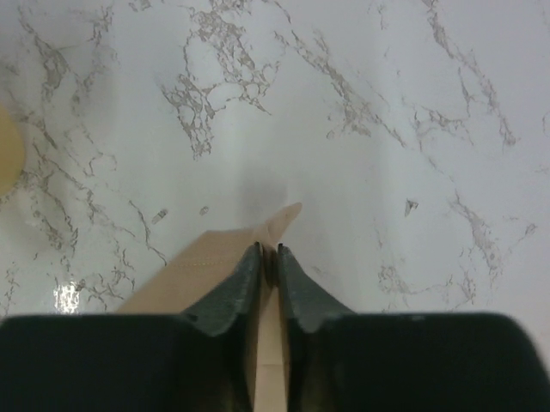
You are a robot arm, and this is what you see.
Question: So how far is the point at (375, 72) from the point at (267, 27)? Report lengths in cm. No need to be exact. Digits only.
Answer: 8

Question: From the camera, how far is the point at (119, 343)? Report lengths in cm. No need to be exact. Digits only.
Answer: 3

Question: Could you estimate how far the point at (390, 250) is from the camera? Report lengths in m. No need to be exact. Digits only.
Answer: 0.23

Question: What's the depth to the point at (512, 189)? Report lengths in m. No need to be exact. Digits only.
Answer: 0.26

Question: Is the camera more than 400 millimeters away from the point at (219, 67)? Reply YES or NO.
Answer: NO

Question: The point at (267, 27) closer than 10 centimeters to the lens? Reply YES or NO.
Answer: NO

